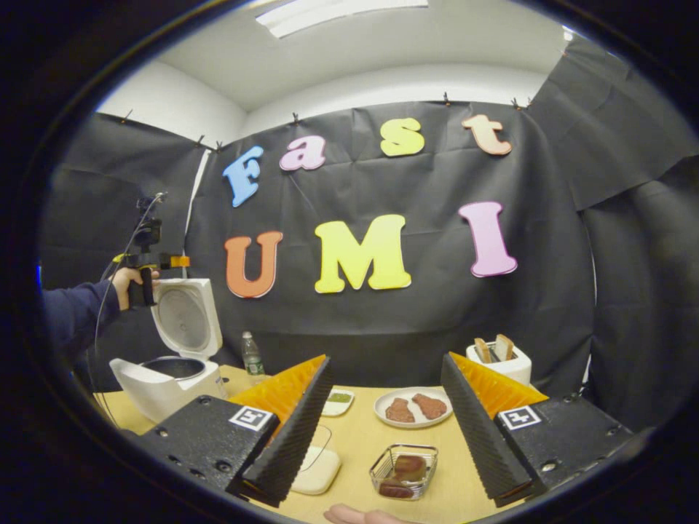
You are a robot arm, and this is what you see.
What's the camera depth reading for pixel (452, 303)? 704 mm
What's the camera depth reading for pixel (288, 137)? 1047 mm
what is distance of pixel (460, 434) to the camera 311 mm
Pixel (403, 311) or pixel (346, 173), farther from camera? Pixel (346, 173)
Say how far pixel (452, 303) is from pixel (460, 434). 483 mm
Where along the depth axis is pixel (477, 193), counting from the camera? 751 mm
